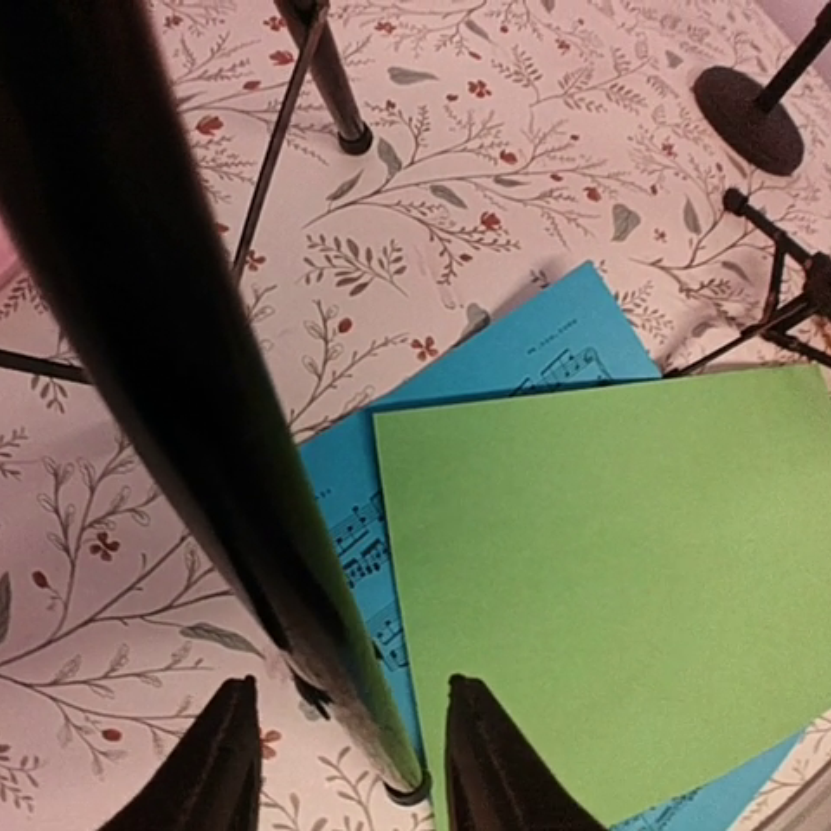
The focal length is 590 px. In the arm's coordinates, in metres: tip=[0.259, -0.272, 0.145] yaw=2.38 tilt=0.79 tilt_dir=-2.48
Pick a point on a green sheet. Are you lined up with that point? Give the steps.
Green sheet: at (627, 554)
Spot straight below the gripper: (353, 706)
Gap right in the image ≈ 0.149 m
Gap up in the image ≈ 0.035 m
Image right, in the arm's axes = (cos(yaw), sin(yaw)) = (cos(2.38), sin(2.38)) = (-0.724, 0.690)
Image up, in the arm's axes = (-sin(yaw), cos(yaw)) = (-0.690, -0.724)
Move = gap right × image right + gap up × image up = 0.149 × (-0.724, 0.690) + 0.035 × (-0.690, -0.724) = (-0.132, 0.077) m
Goal = tip + move = (0.259, -0.272) + (-0.132, 0.077) = (0.127, -0.195) m
Length of the move = √((-0.132)² + 0.077²) = 0.153 m
Lined up (within 0.02 m)? 0.153 ≥ 0.02, so no
